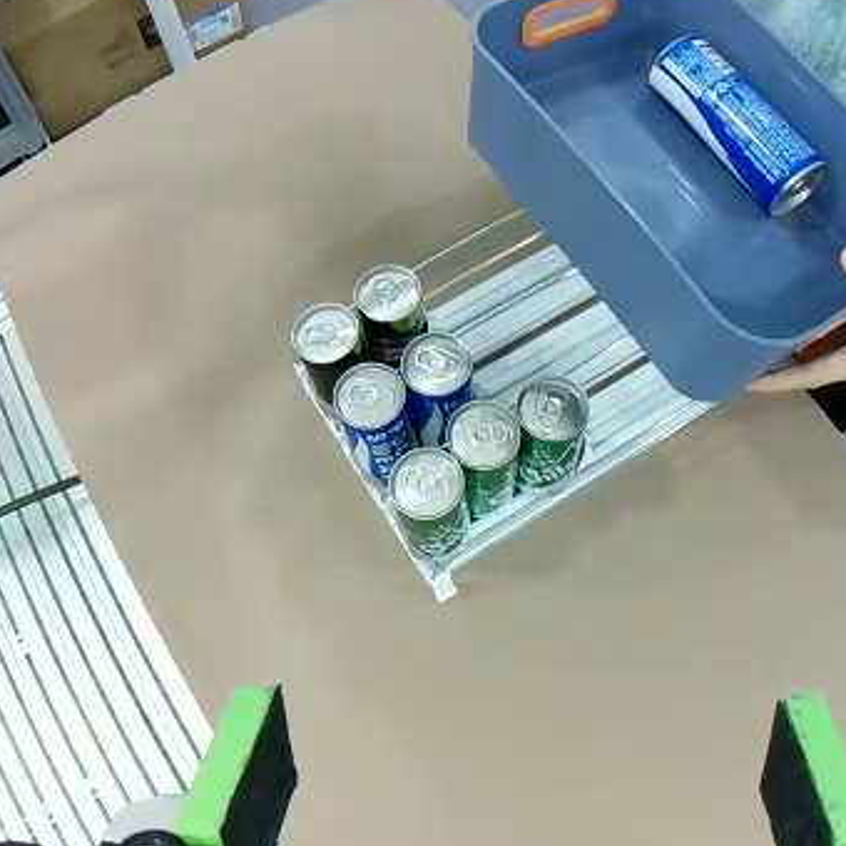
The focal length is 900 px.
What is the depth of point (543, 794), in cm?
66.8
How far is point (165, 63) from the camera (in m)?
1.948
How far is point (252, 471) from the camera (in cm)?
75.8
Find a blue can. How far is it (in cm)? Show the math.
Pixel: (371, 396)
Endpoints: (346, 432), (403, 413)
Size in pixels = sqrt((403 - 346)^2 + (432 - 413)^2) = 60 px
Real size ≈ 4.2 cm
Distance from the camera = focal length * real size / size in pixels = 900 * 4.2 / 60 = 63.0 cm
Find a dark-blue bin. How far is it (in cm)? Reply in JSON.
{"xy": [692, 222], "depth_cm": 58.5}
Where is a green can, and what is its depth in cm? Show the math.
Pixel: (426, 478)
Endpoints: (397, 514), (463, 492)
Size in pixels = sqrt((463 - 397)^2 + (514 - 492)^2) = 70 px
Real size ≈ 4.7 cm
Distance from the camera = focal length * real size / size in pixels = 900 * 4.7 / 70 = 60.4 cm
